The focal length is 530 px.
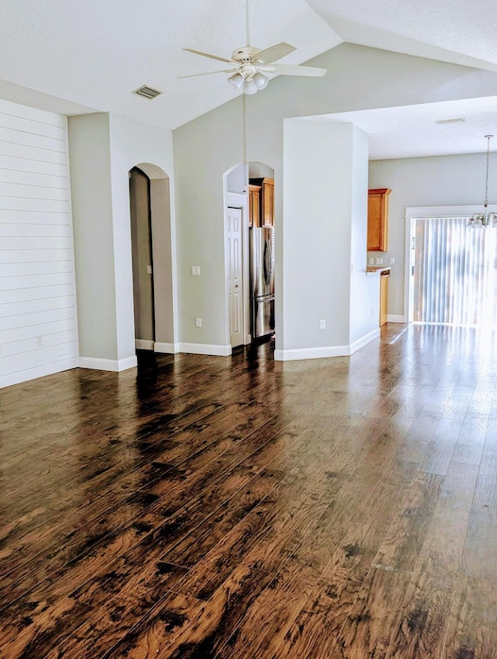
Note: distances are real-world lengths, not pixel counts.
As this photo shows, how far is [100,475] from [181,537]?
99 cm

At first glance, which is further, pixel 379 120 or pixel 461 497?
pixel 379 120

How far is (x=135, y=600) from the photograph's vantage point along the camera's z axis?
2.27 metres

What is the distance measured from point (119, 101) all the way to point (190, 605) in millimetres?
5175

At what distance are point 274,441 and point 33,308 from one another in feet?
11.2

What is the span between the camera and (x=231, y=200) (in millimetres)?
7146

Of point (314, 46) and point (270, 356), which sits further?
point (270, 356)

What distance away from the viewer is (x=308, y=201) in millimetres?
6457

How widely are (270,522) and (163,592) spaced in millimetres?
728

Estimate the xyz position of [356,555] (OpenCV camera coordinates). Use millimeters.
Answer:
(514, 1070, 2550)

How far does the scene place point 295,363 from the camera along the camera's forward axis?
6.51 m

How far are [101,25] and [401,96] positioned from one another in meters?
3.11

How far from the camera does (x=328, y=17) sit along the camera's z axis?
16.3ft

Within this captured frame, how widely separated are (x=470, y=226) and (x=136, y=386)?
599 cm

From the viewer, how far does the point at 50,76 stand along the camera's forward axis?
16.1ft

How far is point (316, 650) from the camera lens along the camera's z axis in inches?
77.5

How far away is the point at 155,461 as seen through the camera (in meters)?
3.70

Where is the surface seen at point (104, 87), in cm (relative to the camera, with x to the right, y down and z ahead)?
(-146, -247, 536)

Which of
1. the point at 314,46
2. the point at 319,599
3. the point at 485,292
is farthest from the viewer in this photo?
the point at 485,292

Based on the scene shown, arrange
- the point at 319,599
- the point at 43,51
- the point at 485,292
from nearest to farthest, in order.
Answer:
the point at 319,599 < the point at 43,51 < the point at 485,292

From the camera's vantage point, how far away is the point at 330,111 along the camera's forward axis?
19.6 feet

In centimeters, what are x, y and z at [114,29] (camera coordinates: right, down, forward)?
(-113, -254, 445)
